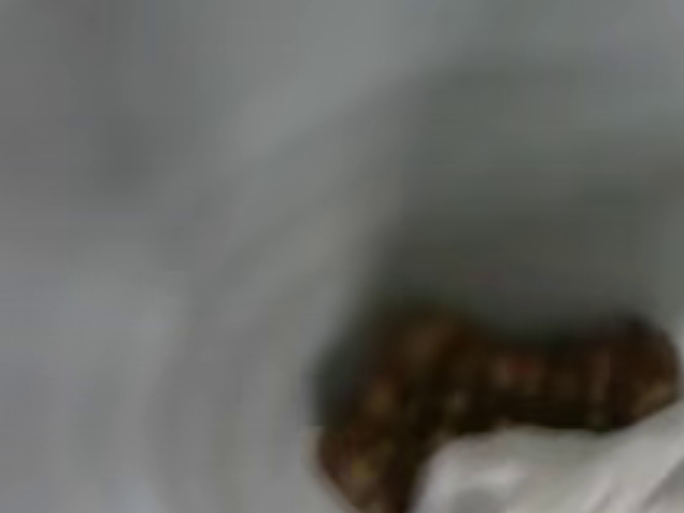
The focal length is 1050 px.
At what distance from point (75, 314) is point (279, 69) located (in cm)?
3.6

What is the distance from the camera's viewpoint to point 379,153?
4.54 inches

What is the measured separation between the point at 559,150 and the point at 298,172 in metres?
0.028

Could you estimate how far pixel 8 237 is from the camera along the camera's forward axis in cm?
12.0

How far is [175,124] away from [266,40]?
13 millimetres

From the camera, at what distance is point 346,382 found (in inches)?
5.14

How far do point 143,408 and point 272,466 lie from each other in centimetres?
1.7

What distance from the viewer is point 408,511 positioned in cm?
12.9

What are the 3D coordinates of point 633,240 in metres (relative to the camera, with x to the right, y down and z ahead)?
(0.034, -0.002, 0.120)

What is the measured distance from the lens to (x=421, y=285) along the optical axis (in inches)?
4.86

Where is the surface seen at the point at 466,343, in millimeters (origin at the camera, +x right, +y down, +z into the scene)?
(15, 10, 125)

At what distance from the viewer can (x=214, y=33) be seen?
0.109 meters

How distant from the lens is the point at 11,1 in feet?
0.355

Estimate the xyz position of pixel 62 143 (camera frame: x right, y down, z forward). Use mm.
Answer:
(-27, -11, 115)

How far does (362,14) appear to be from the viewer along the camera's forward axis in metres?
0.107

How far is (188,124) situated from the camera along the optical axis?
11.4 cm
